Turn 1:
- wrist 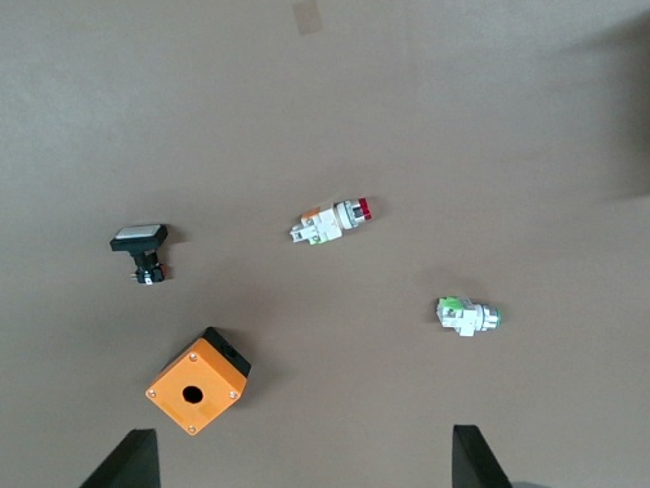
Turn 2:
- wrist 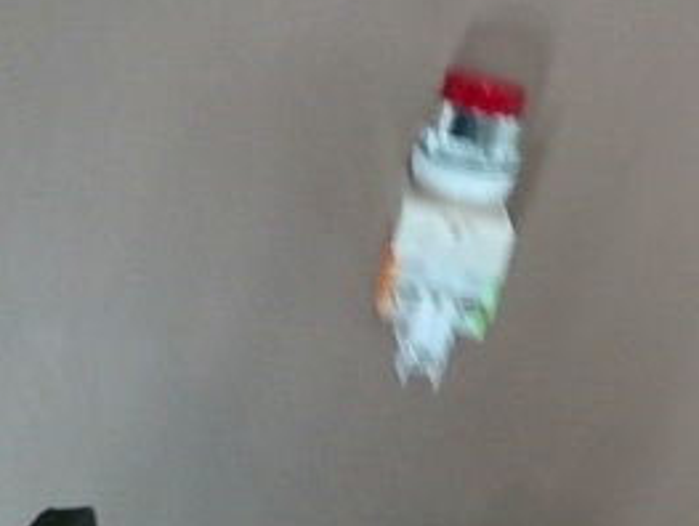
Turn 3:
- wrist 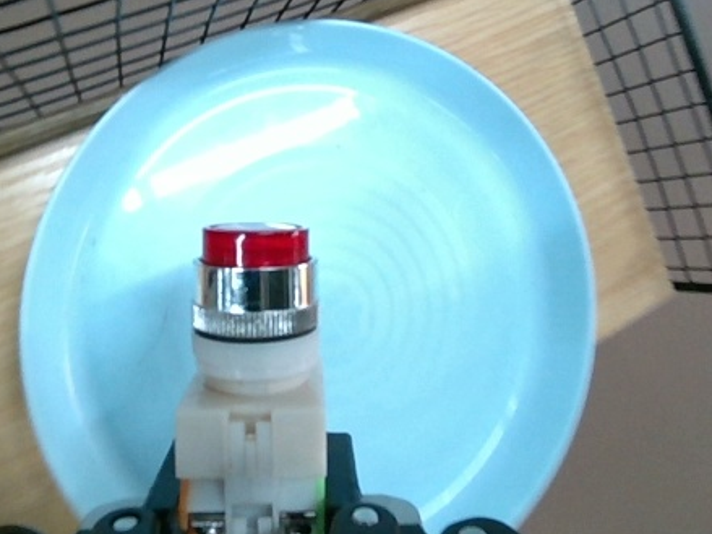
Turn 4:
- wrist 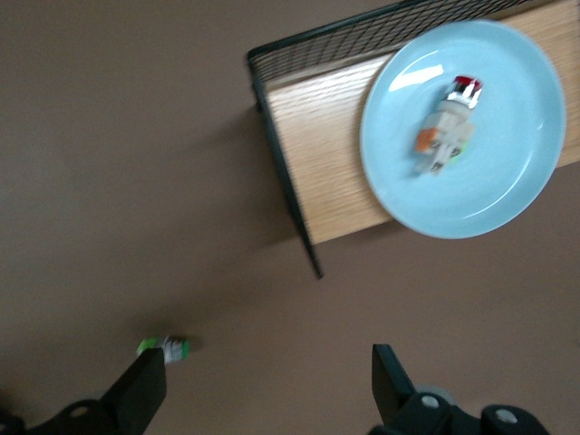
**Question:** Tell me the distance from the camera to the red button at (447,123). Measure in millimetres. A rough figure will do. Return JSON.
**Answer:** {"result_mm": 282}

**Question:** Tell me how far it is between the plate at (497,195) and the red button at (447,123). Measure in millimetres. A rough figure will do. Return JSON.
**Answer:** {"result_mm": 87}

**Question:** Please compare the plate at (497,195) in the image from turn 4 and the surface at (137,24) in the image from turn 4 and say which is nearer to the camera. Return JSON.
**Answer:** {"result": "plate at (497,195) in the image from turn 4"}

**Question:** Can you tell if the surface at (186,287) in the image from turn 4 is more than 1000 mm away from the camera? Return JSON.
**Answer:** {"result": false}

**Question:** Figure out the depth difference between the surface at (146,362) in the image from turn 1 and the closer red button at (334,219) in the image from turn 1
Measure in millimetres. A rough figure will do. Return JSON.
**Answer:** {"result_mm": 92}

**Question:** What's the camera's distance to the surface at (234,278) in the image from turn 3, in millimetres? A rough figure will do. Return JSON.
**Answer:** {"result_mm": 122}

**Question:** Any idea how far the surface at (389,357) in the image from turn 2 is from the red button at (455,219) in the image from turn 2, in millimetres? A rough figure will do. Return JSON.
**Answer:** {"result_mm": 67}

